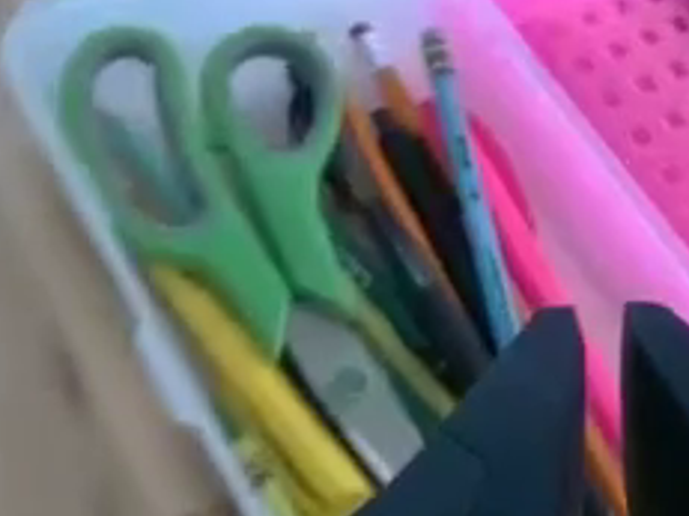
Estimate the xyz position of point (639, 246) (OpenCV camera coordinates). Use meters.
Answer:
(0.085, -0.003, 0.272)

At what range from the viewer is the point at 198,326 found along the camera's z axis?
251mm

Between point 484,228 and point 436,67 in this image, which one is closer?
point 484,228

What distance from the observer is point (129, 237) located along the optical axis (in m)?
0.258

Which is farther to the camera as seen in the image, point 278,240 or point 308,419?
point 278,240

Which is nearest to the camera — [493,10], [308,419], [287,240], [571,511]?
[571,511]

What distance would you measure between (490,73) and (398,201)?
0.058 m

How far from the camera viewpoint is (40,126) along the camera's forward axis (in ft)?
0.861

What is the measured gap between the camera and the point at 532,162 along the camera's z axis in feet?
0.972

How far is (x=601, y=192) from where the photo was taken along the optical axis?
278mm

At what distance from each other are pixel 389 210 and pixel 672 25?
0.503 feet

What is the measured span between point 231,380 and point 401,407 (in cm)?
4.2

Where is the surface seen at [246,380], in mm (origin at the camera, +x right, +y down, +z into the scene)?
(-22, 29, 242)

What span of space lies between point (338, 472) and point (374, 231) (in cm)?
7.0

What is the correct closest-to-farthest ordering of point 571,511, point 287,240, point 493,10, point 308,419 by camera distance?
point 571,511
point 308,419
point 287,240
point 493,10

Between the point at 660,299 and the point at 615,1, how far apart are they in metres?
0.134

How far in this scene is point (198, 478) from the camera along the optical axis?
0.787 feet

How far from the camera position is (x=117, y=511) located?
9.17 inches

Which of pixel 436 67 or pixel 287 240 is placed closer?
pixel 287 240

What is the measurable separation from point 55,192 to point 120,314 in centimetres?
3.9

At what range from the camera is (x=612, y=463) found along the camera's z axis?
25.2cm

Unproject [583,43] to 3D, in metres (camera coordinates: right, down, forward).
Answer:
(0.085, -0.077, 0.335)

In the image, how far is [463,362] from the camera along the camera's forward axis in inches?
10.00
